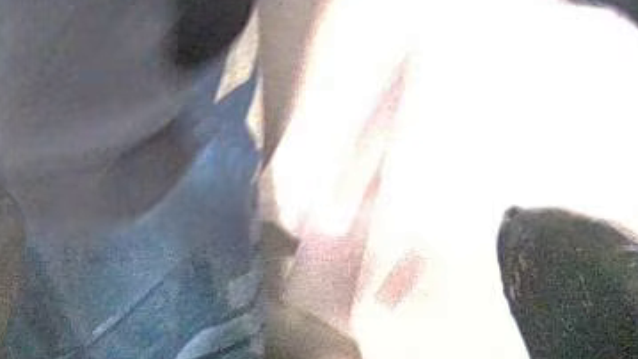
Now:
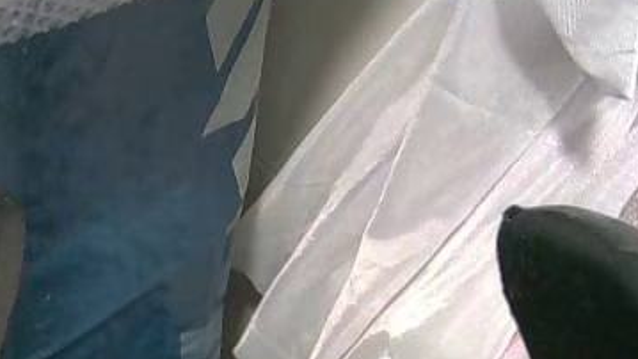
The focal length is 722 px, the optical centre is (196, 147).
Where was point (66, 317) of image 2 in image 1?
[125, 285]
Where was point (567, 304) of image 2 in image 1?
on the gripper
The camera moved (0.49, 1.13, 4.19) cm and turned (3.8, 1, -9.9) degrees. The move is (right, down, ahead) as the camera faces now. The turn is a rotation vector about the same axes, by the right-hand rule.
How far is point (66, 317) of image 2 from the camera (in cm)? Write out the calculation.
Match in image 1: (125, 285)
Lens distortion: small
Corrected for the turn = (125, 285) rotated by (-3.8, -1, 9.9) degrees = (84, 320)
Disparity in x = 84 - 66 = 18 px
Pixels from centre = 84 - 196 = -112 px
Depth = (focal length · move right - pixels from centre · move ahead) / disparity = (722 · 0.49 - (-112) · 4.19) / 18 = (353.78 - (-469.28)) / 18 = 823.06 / 18 = 45.7 cm
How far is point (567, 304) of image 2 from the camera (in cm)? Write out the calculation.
Match in image 1: it moves with the camera, so can't triangulate
Estimated depth ≈ 8.4 cm
